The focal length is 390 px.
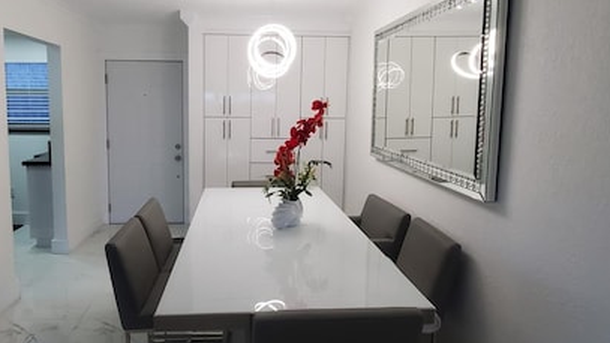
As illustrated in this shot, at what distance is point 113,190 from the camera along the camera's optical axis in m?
4.53

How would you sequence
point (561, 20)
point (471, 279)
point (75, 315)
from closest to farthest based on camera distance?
point (561, 20) < point (471, 279) < point (75, 315)

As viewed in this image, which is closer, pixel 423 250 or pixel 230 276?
pixel 230 276

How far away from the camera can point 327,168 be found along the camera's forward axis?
13.8 feet

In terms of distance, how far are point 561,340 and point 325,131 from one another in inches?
113

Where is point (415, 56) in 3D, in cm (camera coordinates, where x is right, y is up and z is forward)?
(67, 72, 248)

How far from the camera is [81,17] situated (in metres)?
3.69

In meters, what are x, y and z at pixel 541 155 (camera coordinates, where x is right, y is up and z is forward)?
(0.87, 0.07, 1.58)

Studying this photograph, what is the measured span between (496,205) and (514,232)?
0.14 m

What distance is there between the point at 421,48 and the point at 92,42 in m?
3.49

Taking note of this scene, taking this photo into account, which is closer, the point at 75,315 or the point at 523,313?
the point at 523,313

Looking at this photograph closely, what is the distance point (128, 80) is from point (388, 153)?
3106mm

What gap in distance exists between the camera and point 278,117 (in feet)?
13.3

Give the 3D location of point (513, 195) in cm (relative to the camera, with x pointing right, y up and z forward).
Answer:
(84, -9, 175)

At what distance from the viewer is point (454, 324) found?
2223 mm

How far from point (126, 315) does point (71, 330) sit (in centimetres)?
99

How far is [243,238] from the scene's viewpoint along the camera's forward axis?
214cm

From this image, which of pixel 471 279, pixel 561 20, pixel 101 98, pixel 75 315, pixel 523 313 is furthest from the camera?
pixel 101 98

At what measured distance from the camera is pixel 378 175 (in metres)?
3.29

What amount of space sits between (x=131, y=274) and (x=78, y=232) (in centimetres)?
254

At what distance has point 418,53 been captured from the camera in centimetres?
244

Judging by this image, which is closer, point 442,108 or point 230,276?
point 230,276

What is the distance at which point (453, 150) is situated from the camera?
2.08 meters
